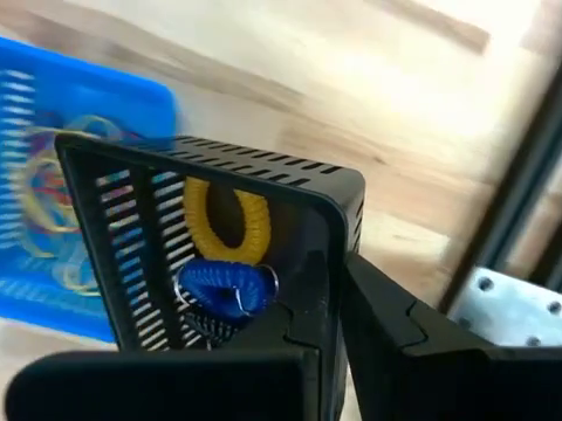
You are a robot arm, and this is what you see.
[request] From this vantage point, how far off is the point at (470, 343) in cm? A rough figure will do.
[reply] ~6 centimeters.
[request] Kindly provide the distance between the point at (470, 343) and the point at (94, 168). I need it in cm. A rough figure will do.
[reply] ~14 centimeters.
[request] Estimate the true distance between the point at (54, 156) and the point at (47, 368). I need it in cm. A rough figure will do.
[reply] ~26 centimeters.
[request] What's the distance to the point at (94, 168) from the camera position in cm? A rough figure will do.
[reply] ~15 centimeters.
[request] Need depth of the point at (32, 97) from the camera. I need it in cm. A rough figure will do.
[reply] ~25 centimeters.
